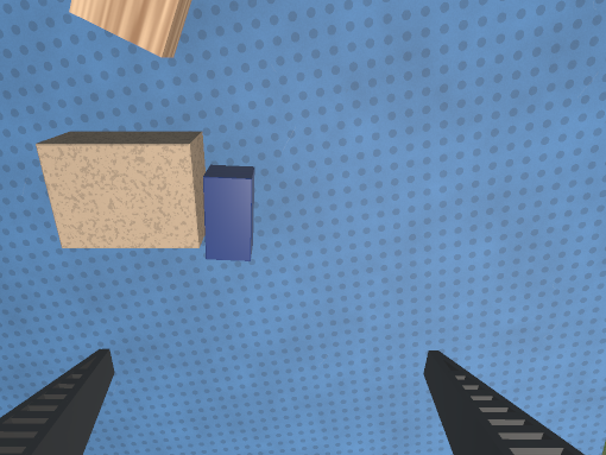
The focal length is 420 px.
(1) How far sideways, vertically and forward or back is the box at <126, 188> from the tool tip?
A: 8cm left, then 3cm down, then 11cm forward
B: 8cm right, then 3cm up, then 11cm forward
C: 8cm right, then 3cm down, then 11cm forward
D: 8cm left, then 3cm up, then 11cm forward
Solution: D
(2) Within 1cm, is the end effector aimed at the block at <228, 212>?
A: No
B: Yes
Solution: A
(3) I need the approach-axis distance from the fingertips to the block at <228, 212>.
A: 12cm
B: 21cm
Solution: A
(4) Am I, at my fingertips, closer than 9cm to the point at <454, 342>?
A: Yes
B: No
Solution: B
